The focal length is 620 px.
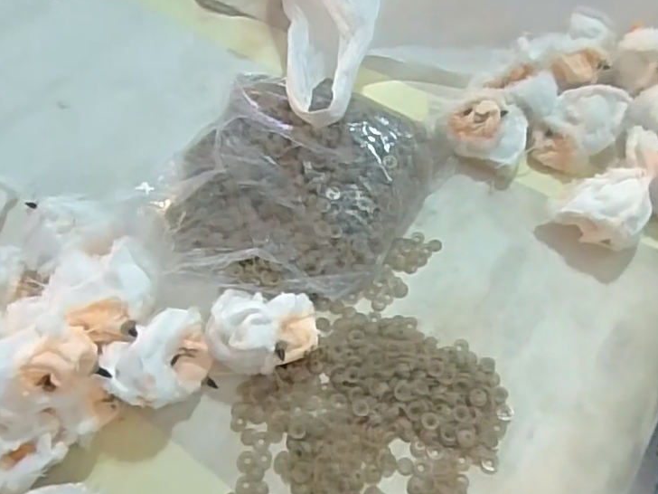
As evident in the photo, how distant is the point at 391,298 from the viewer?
381 millimetres

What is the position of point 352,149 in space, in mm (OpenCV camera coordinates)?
(15, -62, 394)

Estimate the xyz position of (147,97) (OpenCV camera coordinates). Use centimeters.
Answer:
(-14.8, -12.2, 50.5)

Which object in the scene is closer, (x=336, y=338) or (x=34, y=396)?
(x=34, y=396)

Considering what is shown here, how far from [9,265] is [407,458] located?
0.853ft

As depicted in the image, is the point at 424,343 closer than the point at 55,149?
Yes

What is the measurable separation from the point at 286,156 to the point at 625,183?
0.206 m

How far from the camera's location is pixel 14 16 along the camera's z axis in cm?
54.6

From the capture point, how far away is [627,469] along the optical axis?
1.038 feet

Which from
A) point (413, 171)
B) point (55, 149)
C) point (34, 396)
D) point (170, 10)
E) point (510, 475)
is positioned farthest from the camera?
point (170, 10)

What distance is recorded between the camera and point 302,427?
0.332m

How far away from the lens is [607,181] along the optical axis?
0.378 m

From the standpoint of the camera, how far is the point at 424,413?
0.331 metres

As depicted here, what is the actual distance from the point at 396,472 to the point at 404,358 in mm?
60

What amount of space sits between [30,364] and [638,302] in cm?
33.0

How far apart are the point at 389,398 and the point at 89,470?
0.541 ft

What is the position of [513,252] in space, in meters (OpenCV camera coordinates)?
(0.116, 0.004, 0.392)

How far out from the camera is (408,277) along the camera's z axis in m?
0.388

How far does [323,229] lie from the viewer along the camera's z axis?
37.9 cm

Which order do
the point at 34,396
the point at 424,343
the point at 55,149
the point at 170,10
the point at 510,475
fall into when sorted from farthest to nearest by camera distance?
the point at 170,10 → the point at 55,149 → the point at 424,343 → the point at 510,475 → the point at 34,396

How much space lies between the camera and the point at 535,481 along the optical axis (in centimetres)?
31.5

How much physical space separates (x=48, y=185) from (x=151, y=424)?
0.697 ft

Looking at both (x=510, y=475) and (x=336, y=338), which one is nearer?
(x=510, y=475)
